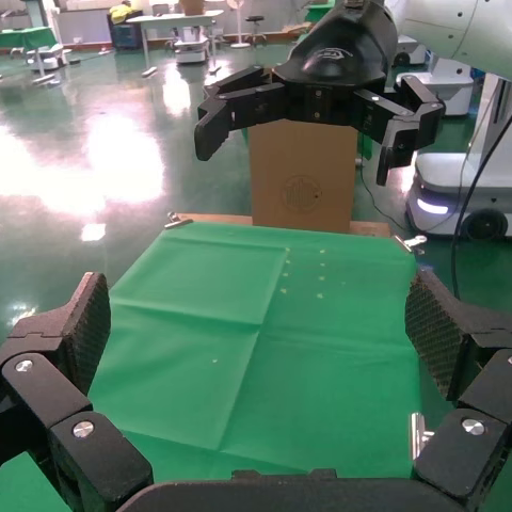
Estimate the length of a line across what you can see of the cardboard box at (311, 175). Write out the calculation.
Actual size ≈ 41.3 cm
Edge pixels: (251, 171), (354, 179)
Apparent size = √((354 − 251)² + (179 − 171)²) = 103 px
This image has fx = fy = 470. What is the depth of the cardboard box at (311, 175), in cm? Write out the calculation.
Distance from the camera = focal length × actual size ÷ apparent size = 470 × 41.3 ÷ 103 = 188.5 cm
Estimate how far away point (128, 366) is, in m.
0.79
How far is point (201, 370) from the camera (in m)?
0.78
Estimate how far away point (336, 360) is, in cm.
78.2
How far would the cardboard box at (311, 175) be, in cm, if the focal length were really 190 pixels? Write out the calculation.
Distance from the camera = focal length × actual size ÷ apparent size = 190 × 41.3 ÷ 103 = 76.2 cm
